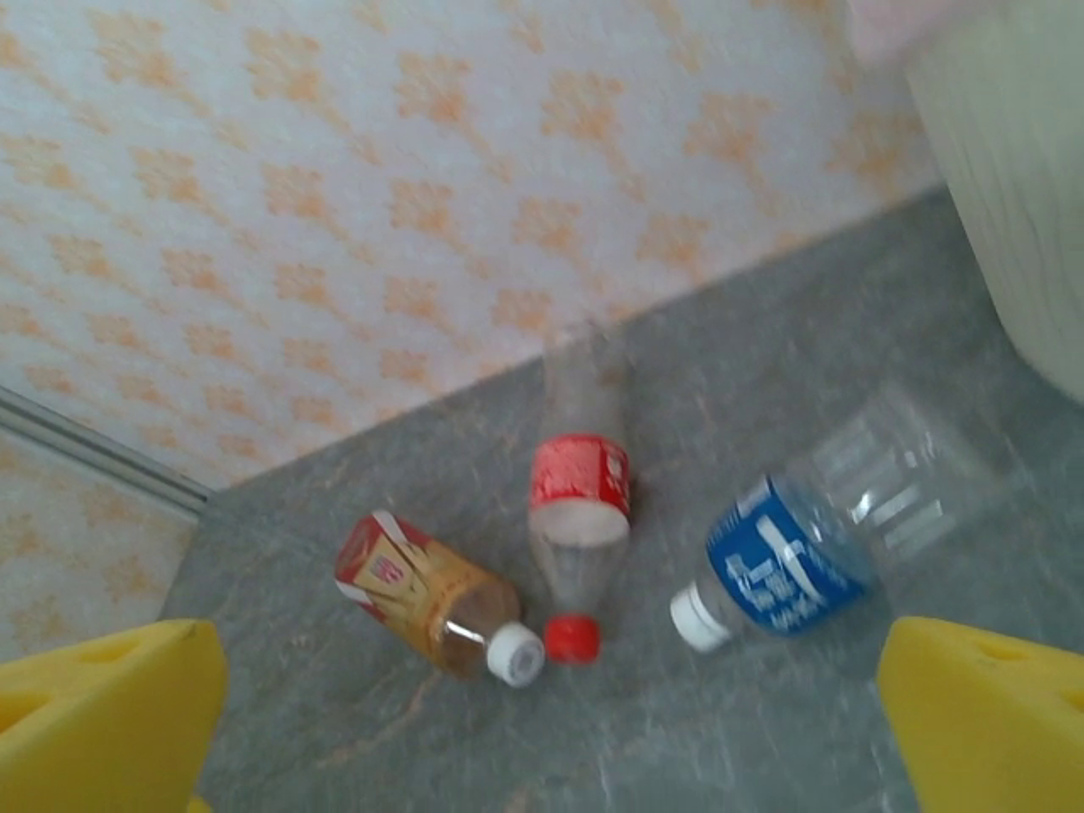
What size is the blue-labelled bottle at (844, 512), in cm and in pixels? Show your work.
Actual span ~ 15.9 cm
Edge pixels: (683, 634), (954, 431)
Span in pixels = sqrt((954 - 683)**2 + (634 - 431)**2) = 339 px
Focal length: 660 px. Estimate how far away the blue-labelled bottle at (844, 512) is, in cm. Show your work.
Depth = focal length * actual span / span in pixels = 660 * 15.9 / 339 = 31.0 cm
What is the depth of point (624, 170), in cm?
45.2
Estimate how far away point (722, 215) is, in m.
0.474
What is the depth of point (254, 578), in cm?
66.6
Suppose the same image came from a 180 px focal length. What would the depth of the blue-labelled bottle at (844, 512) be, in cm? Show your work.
Depth = focal length * actual span / span in pixels = 180 * 15.9 / 339 = 8.4 cm
